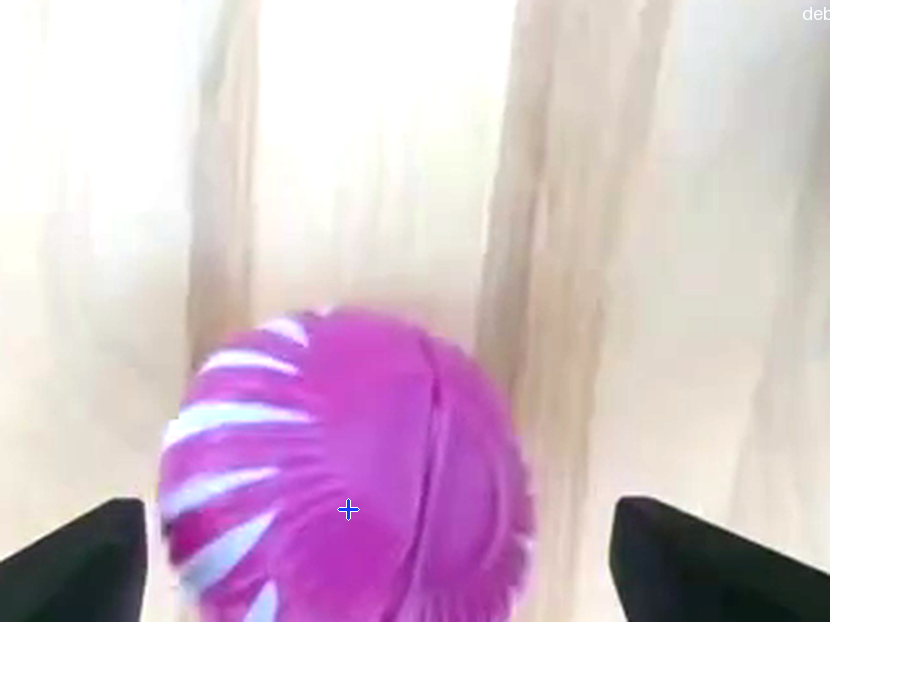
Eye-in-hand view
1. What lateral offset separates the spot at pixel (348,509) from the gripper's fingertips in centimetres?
0.6 centimeters left
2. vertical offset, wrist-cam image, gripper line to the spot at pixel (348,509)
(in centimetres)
0.9 centimeters up
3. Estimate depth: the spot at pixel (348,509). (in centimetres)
9.8 centimeters
